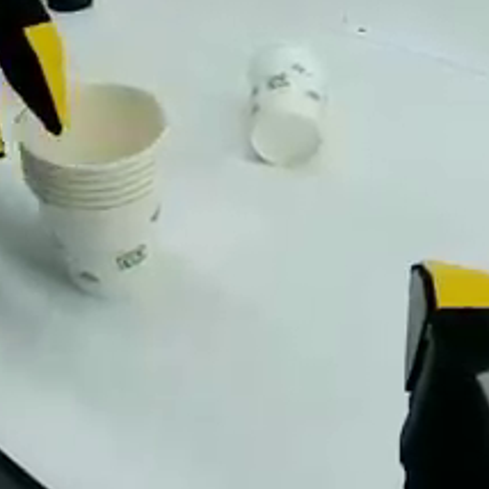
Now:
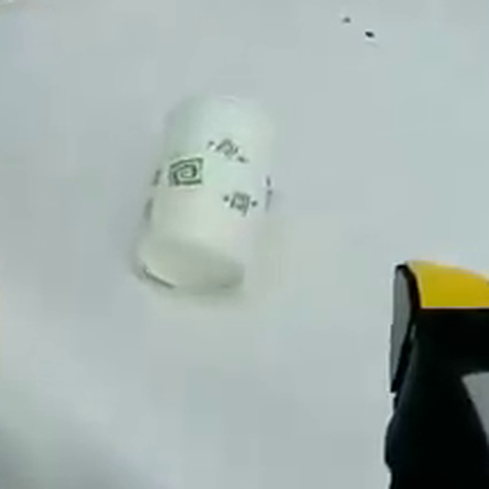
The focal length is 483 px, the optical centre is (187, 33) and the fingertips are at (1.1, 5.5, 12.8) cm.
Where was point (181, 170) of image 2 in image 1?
[274, 80]
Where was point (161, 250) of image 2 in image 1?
[269, 129]
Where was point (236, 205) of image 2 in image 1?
[312, 96]
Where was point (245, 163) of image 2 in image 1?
[311, 76]
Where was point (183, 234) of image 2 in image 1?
[285, 113]
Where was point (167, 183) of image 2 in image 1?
[266, 90]
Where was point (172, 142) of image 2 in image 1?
[261, 70]
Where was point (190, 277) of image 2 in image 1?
[284, 154]
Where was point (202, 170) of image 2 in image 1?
[288, 78]
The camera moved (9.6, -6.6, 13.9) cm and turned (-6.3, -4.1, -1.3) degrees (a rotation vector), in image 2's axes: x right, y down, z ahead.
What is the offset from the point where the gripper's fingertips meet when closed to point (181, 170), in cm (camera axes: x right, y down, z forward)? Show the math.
In image 1: (274, 80)
Lens distortion: small
Corrected for the turn = (274, 80) rotated by (6.3, 4.1, 1.3) degrees = (309, 29)
Shift in y = 29 − 170 = -141 px
Pixels from centre = 29 − 33 = -4 px
Depth = (focal length × move down − pixels from centre × move ahead) / shift = (483 × (-6.6) − (-4) × 13.9) / (-141) = (-3187.8 − (-55.6)) / (-141) = -3132.2 / (-141) = 22.2 cm
Right of the camera ≈ -0.3 cm
Down from the camera ≈ 6.5 cm
Offset = (right, down, depth) − fingertips = (-0.3, 6.5, 22.2) − (1.1, 5.5, 12.8) = (-1.4, 1.0, 9.4) cm
Is that point where the fingertips would close? no
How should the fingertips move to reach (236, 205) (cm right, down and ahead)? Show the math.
In image 1: (312, 96)
Lens distortion: small
Corrected for the turn = (312, 96) rotated by (6.3, 4.1, 1.3) degrees = (348, 47)
Shift in y = 47 − 205 = -158 px
Pixels from centre = 47 − 33 = 14 px
Depth = (focal length × move down − pixels from centre × move ahead) / shift = (483 × (-6.6) − 14 × 13.9) / (-158) = (-3187.8 − 194.6) / (-158) = -3382.4 / (-158) = 21.4 cm
Right of the camera ≈ 2.3 cm
Down from the camera ≈ 8.0 cm
Offset = (right, down, depth) − fingertips = (2.3, 8.0, 21.4) − (1.1, 5.5, 12.8) = (1.2, 2.5, 8.6) cm
Is that point where the fingertips would close? no
